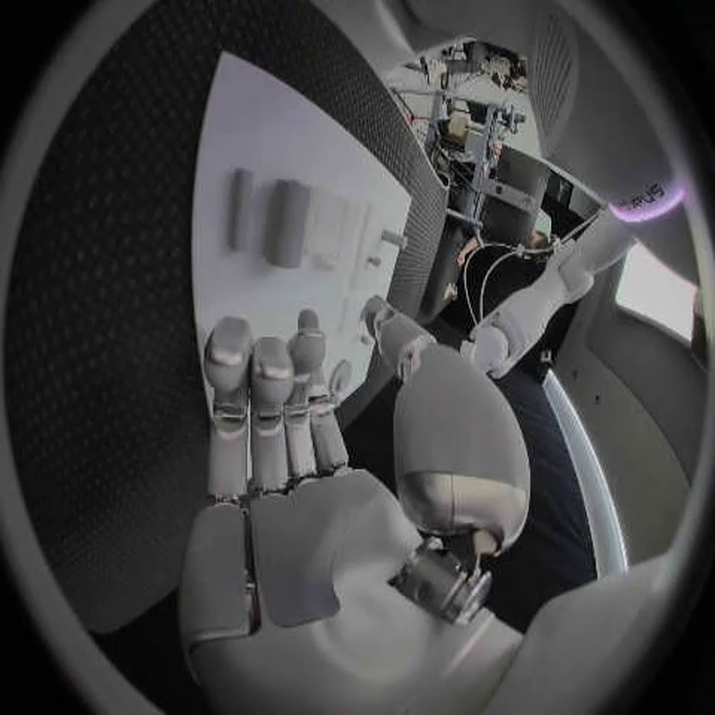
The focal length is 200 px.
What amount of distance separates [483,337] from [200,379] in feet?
1.539

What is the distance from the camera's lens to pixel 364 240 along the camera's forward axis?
28.2 centimetres

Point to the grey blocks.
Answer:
(288, 224)

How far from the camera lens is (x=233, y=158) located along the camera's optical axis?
0.106 m

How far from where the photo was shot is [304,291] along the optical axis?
0.230m

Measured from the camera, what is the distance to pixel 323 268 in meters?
0.242

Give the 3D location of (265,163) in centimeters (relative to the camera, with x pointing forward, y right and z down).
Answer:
(12.8, -7.3, -13.0)

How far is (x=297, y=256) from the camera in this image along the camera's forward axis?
0.160m

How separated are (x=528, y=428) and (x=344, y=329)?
1.958 meters

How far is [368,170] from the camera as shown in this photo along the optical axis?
0.757 feet

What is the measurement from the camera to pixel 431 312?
56.84 inches

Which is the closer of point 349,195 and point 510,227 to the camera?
point 349,195

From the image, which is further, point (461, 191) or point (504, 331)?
point (461, 191)

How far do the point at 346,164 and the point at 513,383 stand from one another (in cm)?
258.6

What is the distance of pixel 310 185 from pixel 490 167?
4.688 feet

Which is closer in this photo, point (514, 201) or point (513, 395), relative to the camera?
point (514, 201)

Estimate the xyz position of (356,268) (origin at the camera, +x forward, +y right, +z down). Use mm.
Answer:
(296, 6, -109)

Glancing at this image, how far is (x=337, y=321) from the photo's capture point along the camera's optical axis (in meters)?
0.312
